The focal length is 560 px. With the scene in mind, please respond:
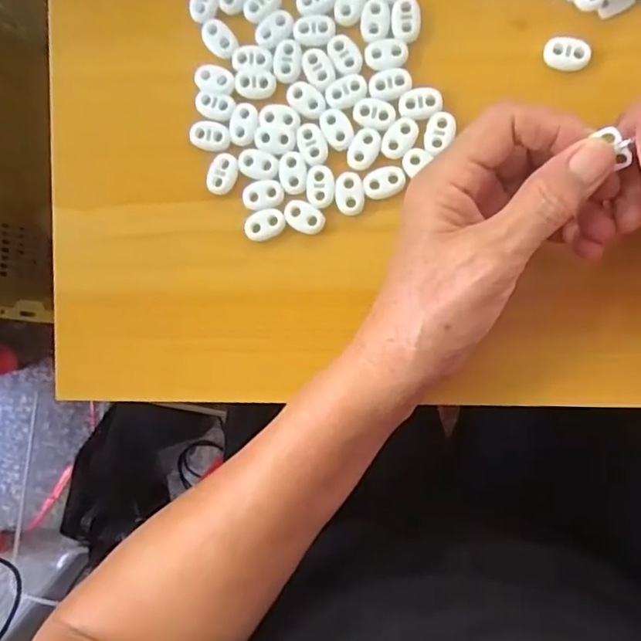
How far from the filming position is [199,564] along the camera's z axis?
0.864 ft

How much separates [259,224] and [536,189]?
0.473 feet

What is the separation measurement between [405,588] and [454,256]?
0.179 meters

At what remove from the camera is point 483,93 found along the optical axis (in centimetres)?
28.8

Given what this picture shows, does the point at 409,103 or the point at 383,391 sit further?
the point at 409,103

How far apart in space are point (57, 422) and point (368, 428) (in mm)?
787

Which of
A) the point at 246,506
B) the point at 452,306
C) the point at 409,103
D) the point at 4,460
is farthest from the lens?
the point at 4,460

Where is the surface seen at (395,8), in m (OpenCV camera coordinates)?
(0.039, -0.163, 0.291)

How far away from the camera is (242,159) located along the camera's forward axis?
303mm

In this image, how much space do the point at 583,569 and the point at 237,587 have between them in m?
0.219

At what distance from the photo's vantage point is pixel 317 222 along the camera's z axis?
11.76 inches

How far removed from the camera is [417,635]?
0.247 m

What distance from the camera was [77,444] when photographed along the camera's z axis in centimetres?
90.4

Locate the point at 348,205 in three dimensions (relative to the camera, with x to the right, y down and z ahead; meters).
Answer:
(0.015, -0.061, 0.297)

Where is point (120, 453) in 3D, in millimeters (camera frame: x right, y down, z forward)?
(-298, 199, 829)

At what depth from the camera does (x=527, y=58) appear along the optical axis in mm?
287

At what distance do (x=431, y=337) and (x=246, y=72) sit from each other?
180 mm

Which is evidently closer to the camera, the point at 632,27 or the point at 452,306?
the point at 452,306

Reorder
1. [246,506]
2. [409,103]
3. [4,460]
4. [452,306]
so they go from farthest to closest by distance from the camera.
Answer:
1. [4,460]
2. [409,103]
3. [246,506]
4. [452,306]

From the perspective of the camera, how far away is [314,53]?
0.973 feet

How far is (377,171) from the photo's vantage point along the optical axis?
295 millimetres

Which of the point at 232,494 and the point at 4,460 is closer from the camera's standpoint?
the point at 232,494

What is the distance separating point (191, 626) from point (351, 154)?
247mm
